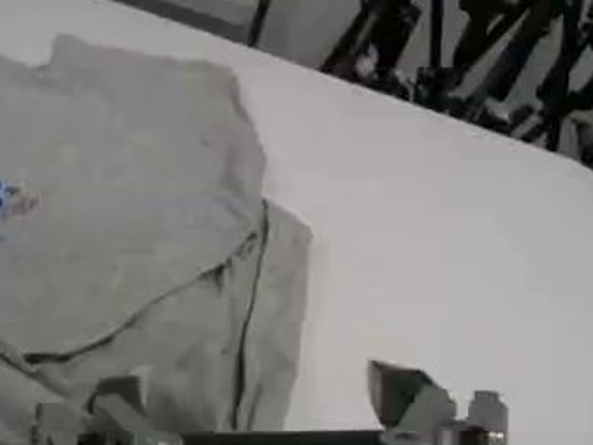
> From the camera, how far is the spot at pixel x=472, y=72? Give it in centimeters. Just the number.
122.8
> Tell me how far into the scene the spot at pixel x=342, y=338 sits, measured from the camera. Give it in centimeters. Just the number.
35.5
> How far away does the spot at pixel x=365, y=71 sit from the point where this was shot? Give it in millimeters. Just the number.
1161
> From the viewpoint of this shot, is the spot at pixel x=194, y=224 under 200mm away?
no
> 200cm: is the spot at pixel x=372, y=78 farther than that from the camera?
no
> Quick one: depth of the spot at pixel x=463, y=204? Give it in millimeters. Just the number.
548
